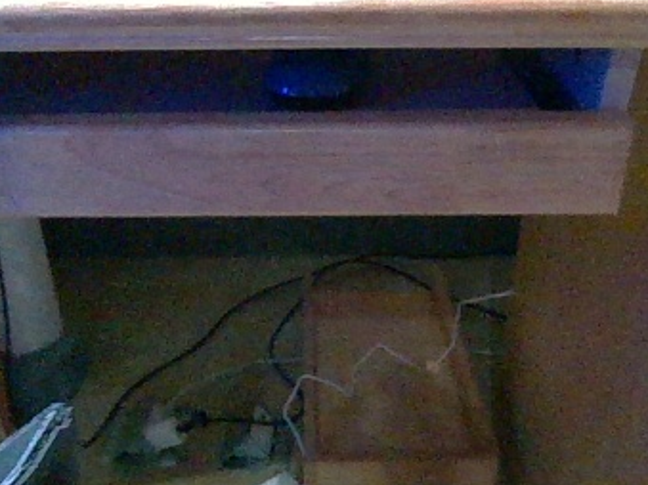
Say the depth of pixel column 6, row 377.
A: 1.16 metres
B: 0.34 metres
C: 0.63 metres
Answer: A: 1.16 metres
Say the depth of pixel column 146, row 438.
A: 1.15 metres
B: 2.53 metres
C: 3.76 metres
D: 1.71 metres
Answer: A: 1.15 metres
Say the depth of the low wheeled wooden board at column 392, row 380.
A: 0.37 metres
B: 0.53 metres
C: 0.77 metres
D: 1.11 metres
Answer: D: 1.11 metres
